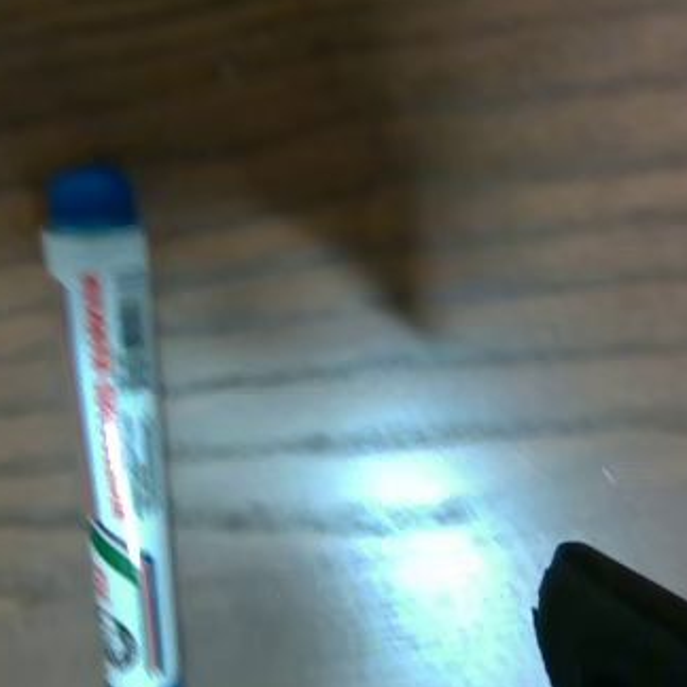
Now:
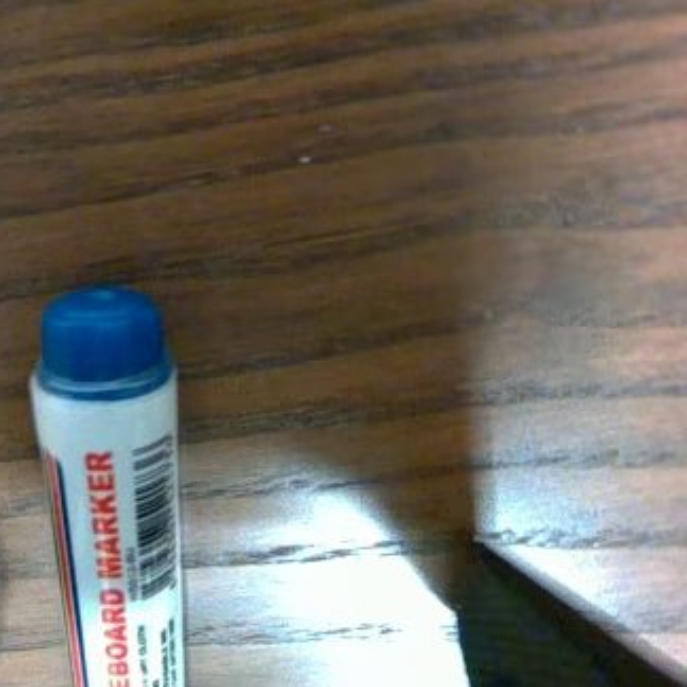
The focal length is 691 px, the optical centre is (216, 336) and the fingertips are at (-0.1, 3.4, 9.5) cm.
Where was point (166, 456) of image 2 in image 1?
[141, 286]
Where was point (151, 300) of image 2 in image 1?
[125, 174]
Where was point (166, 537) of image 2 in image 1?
[142, 345]
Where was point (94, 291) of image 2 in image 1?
[86, 170]
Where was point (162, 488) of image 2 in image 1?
[138, 310]
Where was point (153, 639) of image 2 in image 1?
[137, 425]
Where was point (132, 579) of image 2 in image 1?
[121, 377]
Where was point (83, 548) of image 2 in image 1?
[84, 350]
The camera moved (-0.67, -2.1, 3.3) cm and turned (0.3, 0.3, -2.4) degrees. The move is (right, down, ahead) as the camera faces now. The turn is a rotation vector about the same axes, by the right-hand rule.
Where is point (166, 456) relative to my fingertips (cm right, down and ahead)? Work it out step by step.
Match in image 1: (141, 286)
Lens distortion: small
Corrected for the turn = (141, 286) rotated by (-0.3, -0.3, 2.4) degrees = (139, 286)
Parallax in y = 286 − 456 = -170 px
Pixels from centre = 286 − 336 = -50 px
Depth = (focal length × move down − pixels from centre × move ahead) ÷ parallax = (691 × (-2.1) − (-50) × 3.3) ÷ (-170) = (-1451.1 − (-165)) ÷ (-170) = -1286.1 ÷ (-170) = 7.6 cm
Right of the camera = (x − centre x) × depth ÷ focal length = (166 − 216) × 7.6 ÷ 691 = -0.5 cm
Down from the camera = (y − centre y) × depth ÷ focal length = (456 − 336) × 7.6 ÷ 691 = 1.3 cm
Offset = (right, down, depth) − fingertips = (-0.5, 1.3, 7.6) − (-0.1, 3.4, 9.5) = (-0.4, -2.1, -1.9) cm
Would closing now pinch that exact spot? no
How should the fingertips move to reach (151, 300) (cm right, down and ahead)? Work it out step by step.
Match in image 1: (125, 174)
Lens distortion: small
Corrected for the turn = (125, 174) rotated by (-0.3, -0.3, 2.4) degrees = (128, 174)
Parallax in y = 174 − 300 = -126 px
Pixels from centre = 174 − 336 = -162 px
Depth = (focal length × move down − pixels from centre × move ahead) ÷ parallax = (691 × (-2.1) − (-162) × 3.3) ÷ (-126) = (-1451.1 − (-534.6)) ÷ (-126) = -916.5 ÷ (-126) = 7.3 cm
Right of the camera = (x − centre x) × depth ÷ focal length = (151 − 216) × 7.3 ÷ 691 = -0.7 cm
Down from the camera = (y − centre y) × depth ÷ focal length = (300 − 336) × 7.3 ÷ 691 = -0.4 cm
Offset = (right, down, depth) − fingertips = (-0.7, -0.4, 7.3) − (-0.1, 3.4, 9.5) = (-0.6, -3.8, -2.2) cm
Would closing now pinch that exact spot? no
